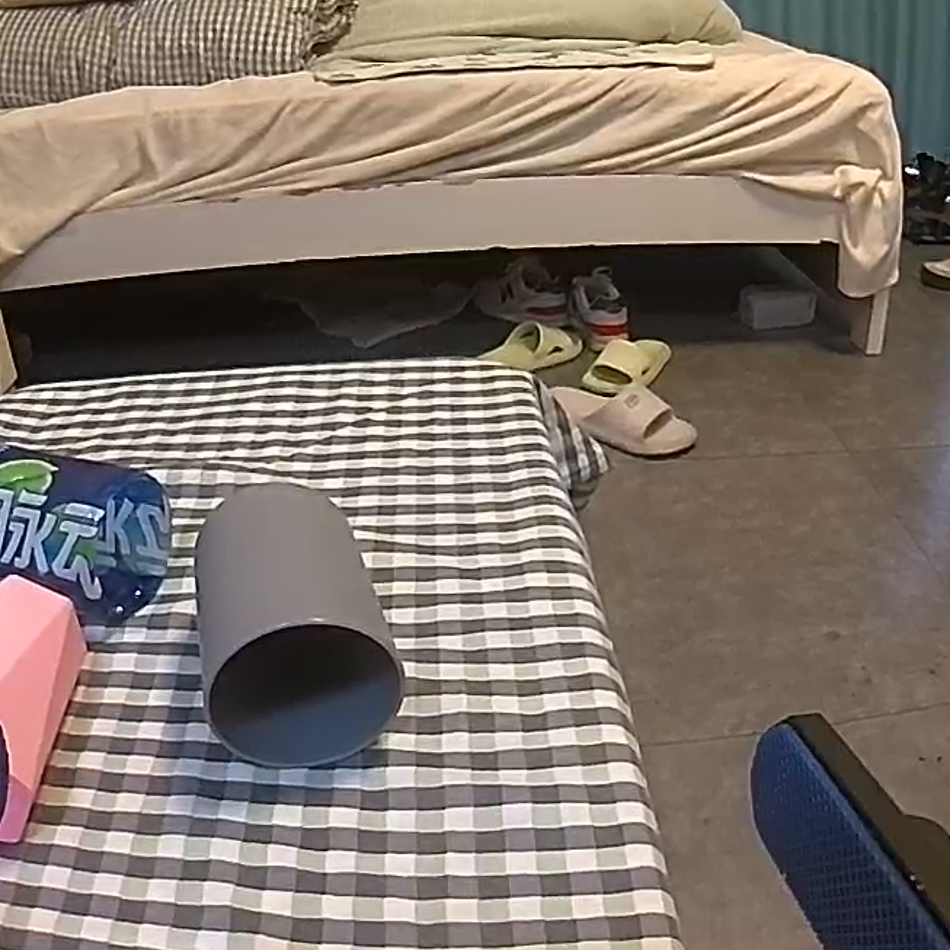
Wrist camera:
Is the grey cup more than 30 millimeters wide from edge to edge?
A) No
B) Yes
B
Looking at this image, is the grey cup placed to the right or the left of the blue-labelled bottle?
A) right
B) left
A
